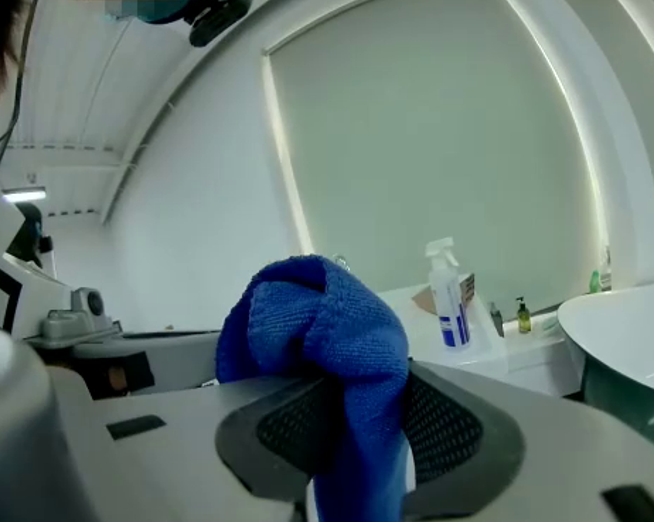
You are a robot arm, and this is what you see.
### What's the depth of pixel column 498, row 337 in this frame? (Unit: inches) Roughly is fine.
Approximately 13 inches

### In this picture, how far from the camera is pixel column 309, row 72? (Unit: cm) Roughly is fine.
Approximately 111 centimetres

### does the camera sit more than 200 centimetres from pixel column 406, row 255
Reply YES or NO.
NO

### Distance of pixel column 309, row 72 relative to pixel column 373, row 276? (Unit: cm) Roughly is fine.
Approximately 134 centimetres

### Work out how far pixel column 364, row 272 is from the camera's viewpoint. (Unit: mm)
Approximately 1141 millimetres

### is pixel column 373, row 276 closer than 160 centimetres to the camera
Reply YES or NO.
YES

